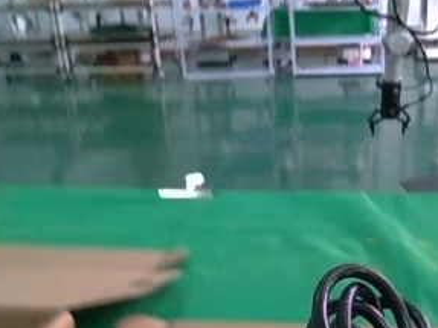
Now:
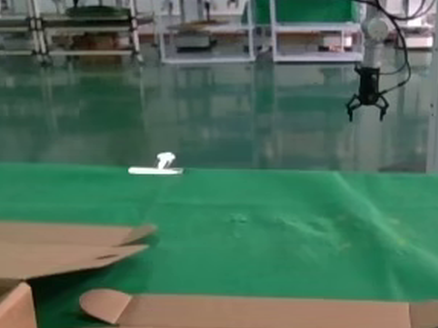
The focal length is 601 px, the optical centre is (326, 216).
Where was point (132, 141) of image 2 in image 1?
[154, 155]
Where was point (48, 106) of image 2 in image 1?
[72, 122]
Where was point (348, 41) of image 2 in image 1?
[367, 54]
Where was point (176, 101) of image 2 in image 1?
[197, 116]
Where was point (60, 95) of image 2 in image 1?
[83, 111]
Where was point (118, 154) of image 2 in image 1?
[142, 170]
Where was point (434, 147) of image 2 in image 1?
out of view
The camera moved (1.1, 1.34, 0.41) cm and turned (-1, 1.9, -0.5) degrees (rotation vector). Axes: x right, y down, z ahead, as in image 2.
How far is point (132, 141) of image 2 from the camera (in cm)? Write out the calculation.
Match in image 1: (154, 155)
Lens distortion: small
Without the rotation = (154, 155) rotated by (1, -1.9, 0.5) degrees = (132, 142)
Parallax in y = 142 − 141 = 1 px, too small to triangulate
Estimated depth ≈ 361.0 cm
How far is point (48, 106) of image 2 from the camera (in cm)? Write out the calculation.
Match in image 1: (72, 122)
Lens distortion: small
Without the rotation = (72, 122) rotated by (1, -1.9, 0.5) degrees = (48, 107)
Parallax in y = 107 − 106 = 1 px, too small to triangulate
Estimated depth ≈ 438.4 cm
